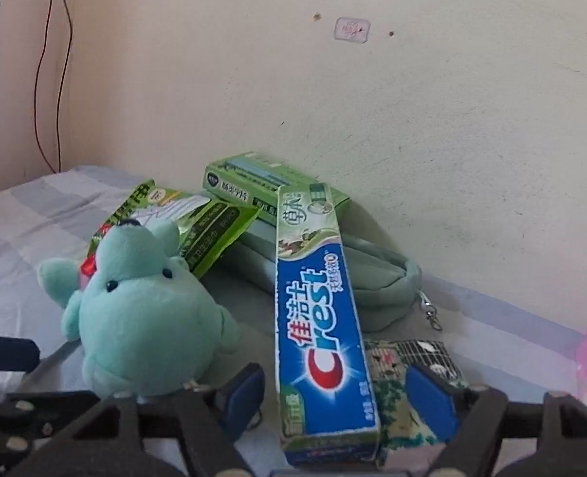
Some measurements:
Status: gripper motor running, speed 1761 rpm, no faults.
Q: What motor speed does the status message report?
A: 1761 rpm
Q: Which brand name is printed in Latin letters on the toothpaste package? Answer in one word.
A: Crest
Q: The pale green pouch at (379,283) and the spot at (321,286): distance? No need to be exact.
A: 7cm
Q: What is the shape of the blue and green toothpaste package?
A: a long rectangular box
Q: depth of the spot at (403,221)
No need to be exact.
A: 33cm
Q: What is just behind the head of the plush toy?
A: a shiny green packet
